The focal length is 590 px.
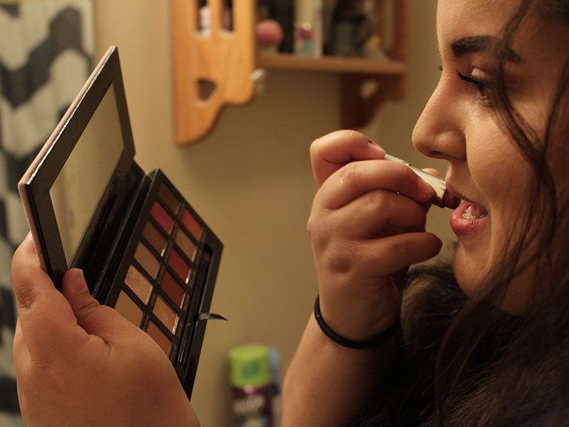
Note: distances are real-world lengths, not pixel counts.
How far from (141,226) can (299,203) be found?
910 mm

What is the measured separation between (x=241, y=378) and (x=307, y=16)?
2.31 ft

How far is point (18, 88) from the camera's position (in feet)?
2.75

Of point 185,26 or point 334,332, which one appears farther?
point 185,26

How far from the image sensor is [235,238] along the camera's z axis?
1.18m

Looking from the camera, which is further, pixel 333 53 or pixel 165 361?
pixel 333 53

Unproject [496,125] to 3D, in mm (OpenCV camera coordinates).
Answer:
(122, -51, 343)

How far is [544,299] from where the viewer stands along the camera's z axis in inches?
12.9

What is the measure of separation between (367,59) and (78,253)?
3.26ft

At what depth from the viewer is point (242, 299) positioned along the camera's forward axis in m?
1.20

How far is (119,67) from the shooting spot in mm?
434

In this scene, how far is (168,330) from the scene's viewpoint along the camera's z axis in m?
0.40

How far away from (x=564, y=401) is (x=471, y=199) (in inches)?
5.7

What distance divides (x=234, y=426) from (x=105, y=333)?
89 cm

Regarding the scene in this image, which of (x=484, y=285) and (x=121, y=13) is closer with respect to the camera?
(x=484, y=285)

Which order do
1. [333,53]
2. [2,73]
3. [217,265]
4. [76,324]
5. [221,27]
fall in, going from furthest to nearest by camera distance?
1. [333,53]
2. [221,27]
3. [2,73]
4. [217,265]
5. [76,324]

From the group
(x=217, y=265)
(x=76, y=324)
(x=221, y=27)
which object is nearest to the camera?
(x=76, y=324)

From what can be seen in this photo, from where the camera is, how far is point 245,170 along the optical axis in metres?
1.20

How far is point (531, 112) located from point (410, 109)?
0.98m

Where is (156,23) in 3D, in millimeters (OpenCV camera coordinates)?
(-219, -323, 1007)

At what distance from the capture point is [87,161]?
0.38 meters

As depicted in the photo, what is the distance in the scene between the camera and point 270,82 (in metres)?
1.22

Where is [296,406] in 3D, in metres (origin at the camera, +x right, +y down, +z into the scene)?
(0.01, 0.18, 0.56)
